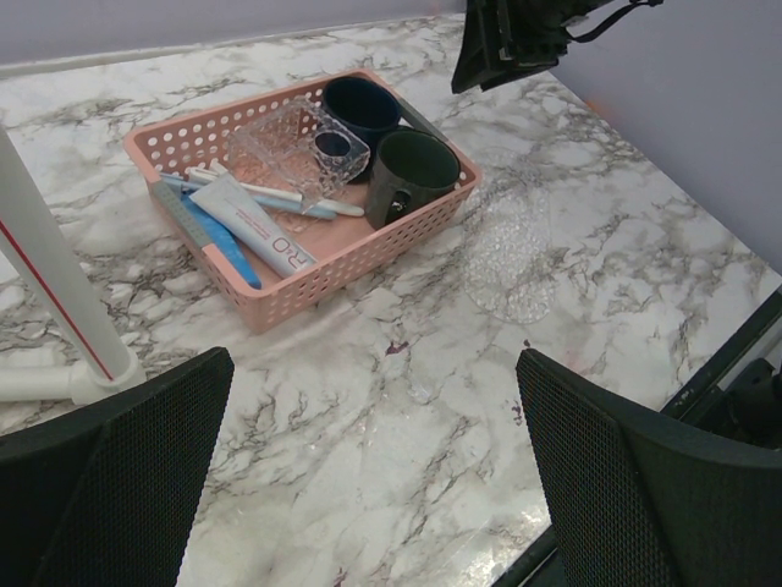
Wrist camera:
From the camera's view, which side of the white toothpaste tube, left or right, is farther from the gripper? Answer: left
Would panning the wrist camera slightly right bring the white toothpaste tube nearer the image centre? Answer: no
